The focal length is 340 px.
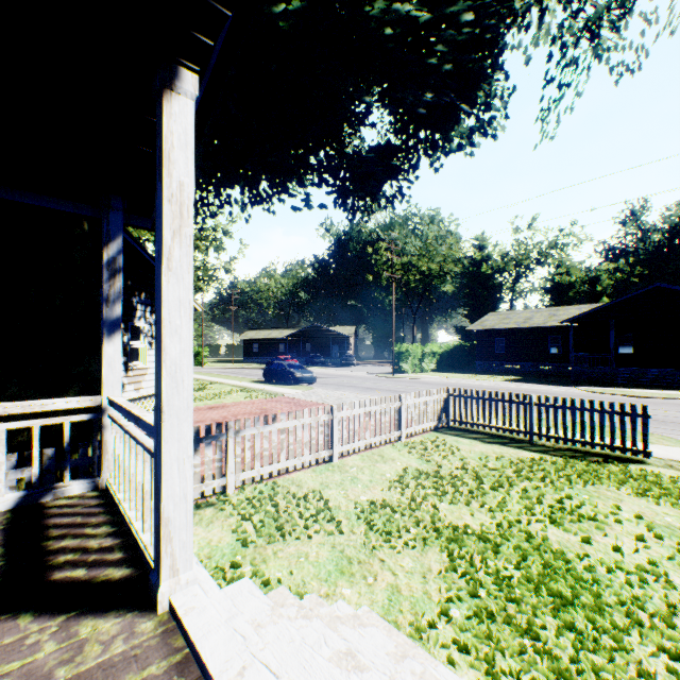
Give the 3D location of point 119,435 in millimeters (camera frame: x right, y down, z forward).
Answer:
(-2448, 1056, 3775)

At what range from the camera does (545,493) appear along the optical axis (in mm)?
5965

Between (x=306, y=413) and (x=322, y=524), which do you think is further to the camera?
(x=306, y=413)

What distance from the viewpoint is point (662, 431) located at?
33.5 ft

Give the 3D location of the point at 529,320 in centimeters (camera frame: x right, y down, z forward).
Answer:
(1879, -195, 3369)

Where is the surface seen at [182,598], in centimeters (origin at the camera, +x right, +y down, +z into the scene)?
(-98, 161, 211)

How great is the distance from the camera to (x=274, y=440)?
22.5ft

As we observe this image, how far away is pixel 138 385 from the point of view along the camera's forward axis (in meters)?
12.0

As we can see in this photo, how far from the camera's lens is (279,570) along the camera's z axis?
13.2ft

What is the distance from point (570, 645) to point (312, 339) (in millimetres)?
59620

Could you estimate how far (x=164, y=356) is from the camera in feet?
7.11

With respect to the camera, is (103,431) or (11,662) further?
(103,431)

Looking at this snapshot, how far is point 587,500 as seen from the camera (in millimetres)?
5750

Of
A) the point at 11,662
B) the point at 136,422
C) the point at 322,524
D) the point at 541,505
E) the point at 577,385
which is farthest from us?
the point at 577,385

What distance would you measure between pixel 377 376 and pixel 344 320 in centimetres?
4351

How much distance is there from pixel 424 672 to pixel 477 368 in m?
37.4

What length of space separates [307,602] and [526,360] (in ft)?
117

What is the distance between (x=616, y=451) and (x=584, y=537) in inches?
194

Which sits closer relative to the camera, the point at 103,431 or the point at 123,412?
the point at 123,412

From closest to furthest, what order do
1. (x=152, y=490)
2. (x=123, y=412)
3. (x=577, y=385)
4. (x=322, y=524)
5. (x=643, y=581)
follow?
1. (x=152, y=490)
2. (x=123, y=412)
3. (x=643, y=581)
4. (x=322, y=524)
5. (x=577, y=385)

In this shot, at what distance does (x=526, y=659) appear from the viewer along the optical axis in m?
2.78

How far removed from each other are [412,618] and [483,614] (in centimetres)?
71

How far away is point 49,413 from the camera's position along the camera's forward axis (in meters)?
5.19
